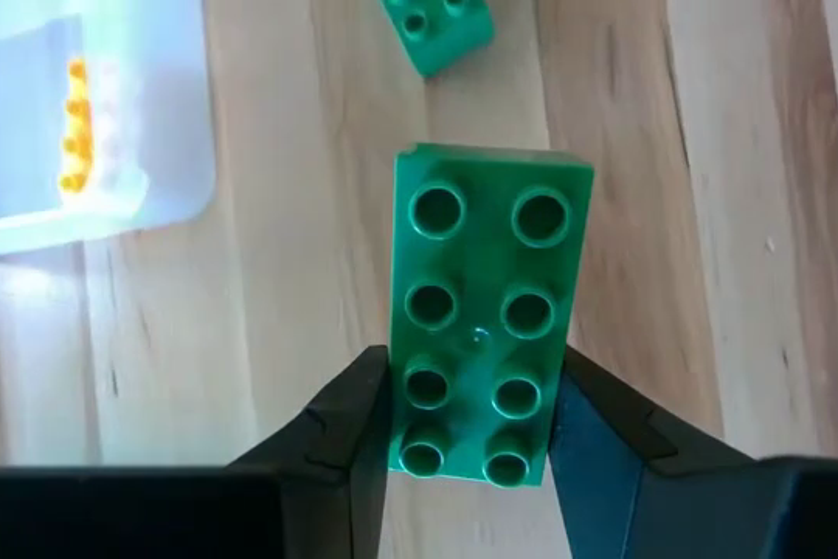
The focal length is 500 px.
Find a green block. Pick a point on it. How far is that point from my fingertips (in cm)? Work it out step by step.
Where the fingertips would meet: at (467, 372), depth: about 11.0 cm
Green block: at (491, 204), depth: about 8.0 cm
Forward = object depth - fingertip depth = 8.0 - 11.0 = -3.0 cm
Right of the fingertips: about 0.1 cm
Down from the fingertips: about -3.2 cm
Total distance = sqrt(forward^2 + right^2 + down^2) = sqrt((-3.0)^2 + 0.1^2 + (-3.2)^2) = 4.4 cm
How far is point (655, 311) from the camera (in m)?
0.17
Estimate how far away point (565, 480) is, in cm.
8.4
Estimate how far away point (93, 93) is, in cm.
23.7
